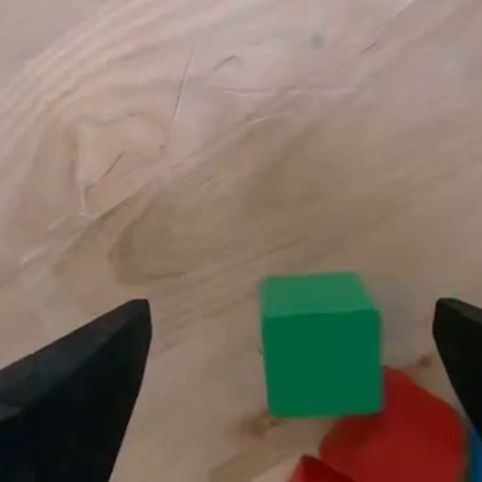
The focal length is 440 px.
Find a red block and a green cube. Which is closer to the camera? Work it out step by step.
Red block: pixel (398, 446), depth ≈ 12.7 cm
Green cube: pixel (320, 313), depth ≈ 10.6 cm
Compare the depths: 10.6 < 12.7
Answer: green cube
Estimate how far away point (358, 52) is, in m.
0.118
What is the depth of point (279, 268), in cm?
13.4
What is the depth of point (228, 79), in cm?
12.0
